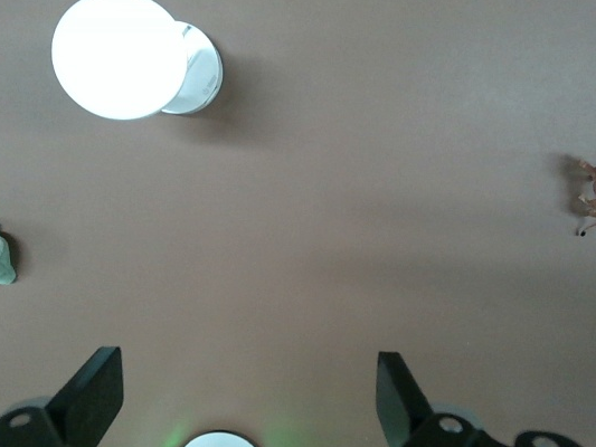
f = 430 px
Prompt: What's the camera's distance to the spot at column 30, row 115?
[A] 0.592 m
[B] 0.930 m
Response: [A]

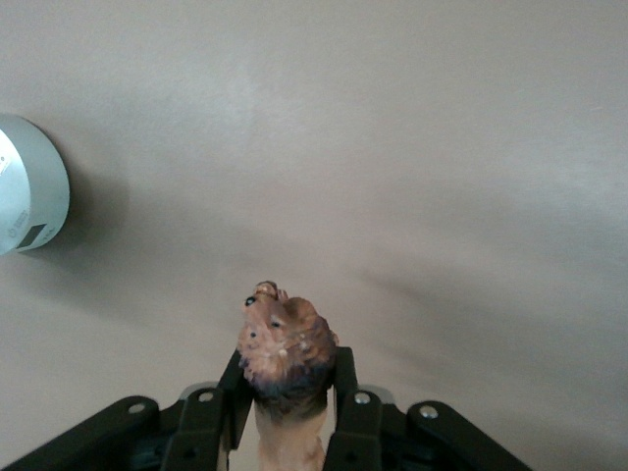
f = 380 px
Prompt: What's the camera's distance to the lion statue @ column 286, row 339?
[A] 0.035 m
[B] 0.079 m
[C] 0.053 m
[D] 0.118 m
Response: [D]

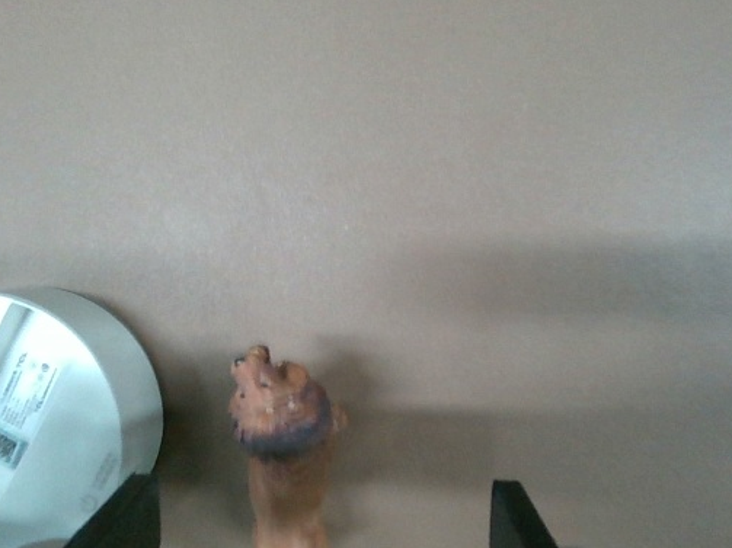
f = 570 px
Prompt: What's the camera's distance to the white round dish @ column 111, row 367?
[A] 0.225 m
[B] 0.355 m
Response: [A]

